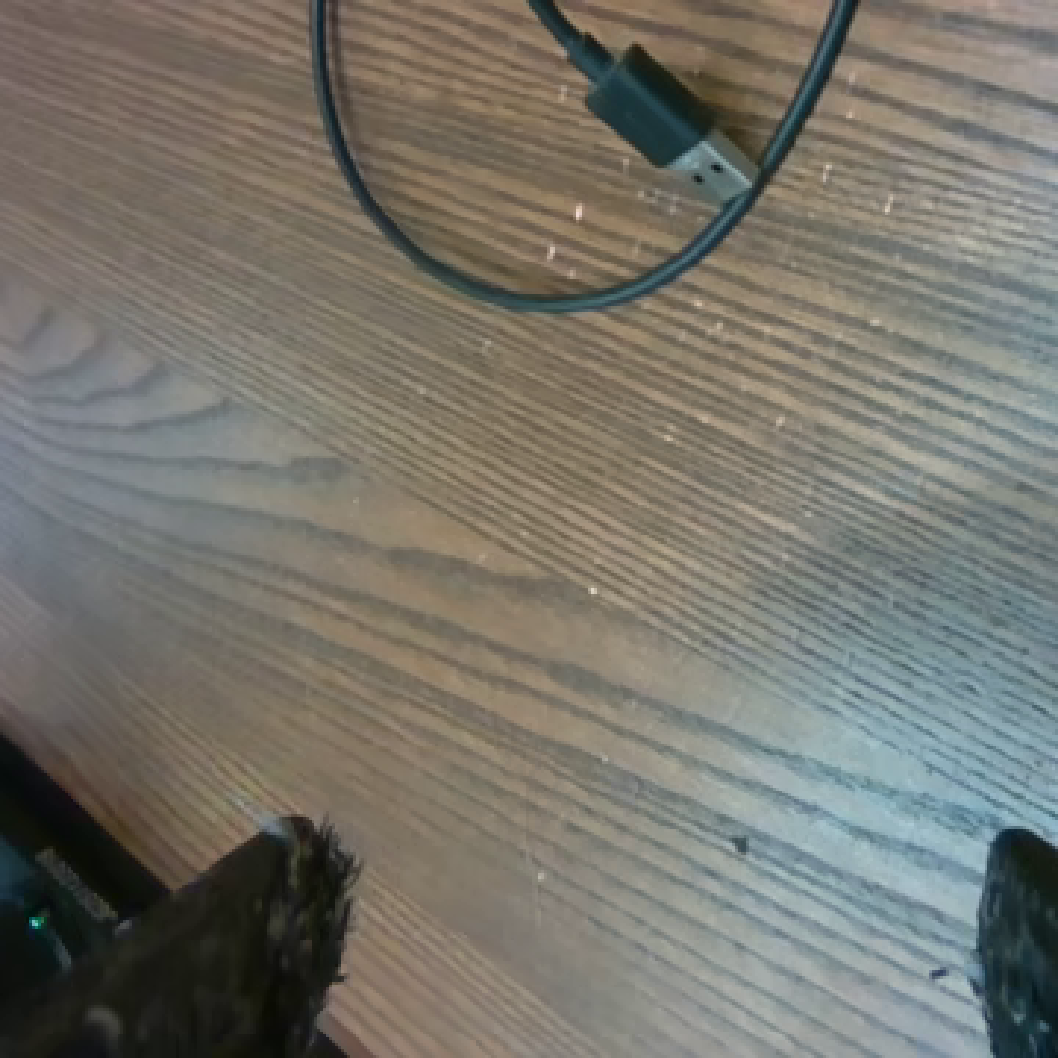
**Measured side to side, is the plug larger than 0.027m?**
No

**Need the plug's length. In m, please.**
Roughly 0.032m

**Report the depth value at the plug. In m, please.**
Roughly 0.157m

